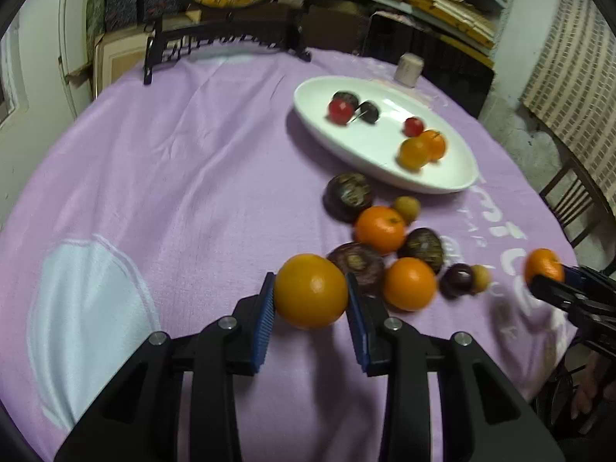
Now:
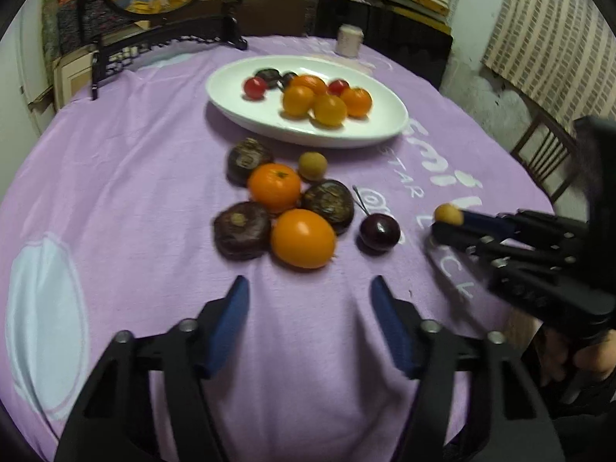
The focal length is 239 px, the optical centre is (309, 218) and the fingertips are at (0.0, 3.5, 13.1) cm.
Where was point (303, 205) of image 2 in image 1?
[406, 251]
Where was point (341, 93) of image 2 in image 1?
[419, 134]
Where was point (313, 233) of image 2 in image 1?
[421, 281]
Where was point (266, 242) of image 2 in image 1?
[381, 285]
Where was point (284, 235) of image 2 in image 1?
[397, 281]
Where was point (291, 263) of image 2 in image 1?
[397, 305]
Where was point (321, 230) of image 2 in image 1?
[427, 278]
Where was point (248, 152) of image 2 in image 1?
[355, 189]
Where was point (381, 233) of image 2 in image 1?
[462, 281]
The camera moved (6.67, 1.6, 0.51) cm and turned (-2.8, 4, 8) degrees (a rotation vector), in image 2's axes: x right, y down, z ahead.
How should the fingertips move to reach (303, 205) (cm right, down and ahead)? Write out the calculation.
Match in image 1: (406, 251)
Lens distortion: too large to triangulate
Depth by eye ≈ 17.0 cm
Right of the camera = (x - centre x) × depth / focal length = (303 - 309) × 17.0 / 239 = -0.4 cm
Down from the camera = (y - centre y) × depth / focal length = (205 - 218) × 17.0 / 239 = -0.9 cm
Offset = (right, down, depth) - fingertips = (-0.4, -0.9, 17.0) - (0.0, 3.5, 13.1) = (-0.4, -4.4, 3.9) cm
If I closed now, would that point be between the fingertips? no
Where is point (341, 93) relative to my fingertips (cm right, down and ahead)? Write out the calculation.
Match in image 1: (419, 134)
Lens distortion: too large to triangulate
Depth by eye ≈ 26.8 cm
Right of the camera ≈ 4.0 cm
Down from the camera ≈ -15.6 cm
Offset = (right, down, depth) - fingertips = (4.0, -15.6, 26.8) - (0.0, 3.5, 13.1) = (4.0, -19.1, 13.7) cm
If I closed now, would that point be between the fingertips? no
